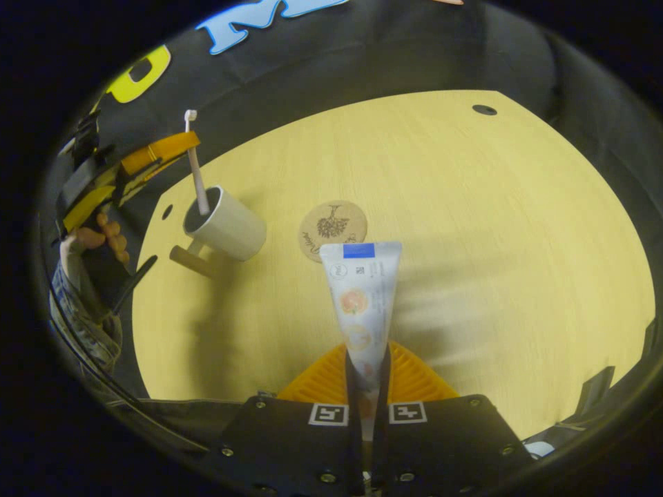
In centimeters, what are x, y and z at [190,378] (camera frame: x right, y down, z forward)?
(-21.4, 19.9, 22.4)

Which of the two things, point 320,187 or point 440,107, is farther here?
point 440,107

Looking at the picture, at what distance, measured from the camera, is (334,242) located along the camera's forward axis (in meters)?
0.245

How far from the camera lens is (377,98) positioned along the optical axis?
18.46 inches

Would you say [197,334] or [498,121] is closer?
[197,334]

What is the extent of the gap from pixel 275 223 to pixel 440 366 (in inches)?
10.42

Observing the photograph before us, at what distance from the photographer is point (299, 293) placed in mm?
232

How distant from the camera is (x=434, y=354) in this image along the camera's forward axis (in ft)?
0.530

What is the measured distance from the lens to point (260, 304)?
0.790ft

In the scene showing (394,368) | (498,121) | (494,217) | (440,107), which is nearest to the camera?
(394,368)

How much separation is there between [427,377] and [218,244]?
242 mm

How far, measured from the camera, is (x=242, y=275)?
270 millimetres

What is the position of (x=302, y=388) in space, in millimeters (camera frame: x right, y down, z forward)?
(-16, 72, 85)

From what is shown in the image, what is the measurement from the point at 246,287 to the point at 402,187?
0.234m

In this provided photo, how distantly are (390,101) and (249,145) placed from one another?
36.5 centimetres

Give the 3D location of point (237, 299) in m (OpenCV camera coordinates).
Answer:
(-0.116, 0.067, 0.254)

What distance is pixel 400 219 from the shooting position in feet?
0.786

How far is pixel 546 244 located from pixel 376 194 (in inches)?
8.60

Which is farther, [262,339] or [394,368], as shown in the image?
[262,339]

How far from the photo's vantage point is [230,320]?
244 millimetres

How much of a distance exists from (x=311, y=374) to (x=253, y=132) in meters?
0.690

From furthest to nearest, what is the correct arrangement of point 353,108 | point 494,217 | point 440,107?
point 353,108 → point 440,107 → point 494,217

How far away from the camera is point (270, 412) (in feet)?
0.198
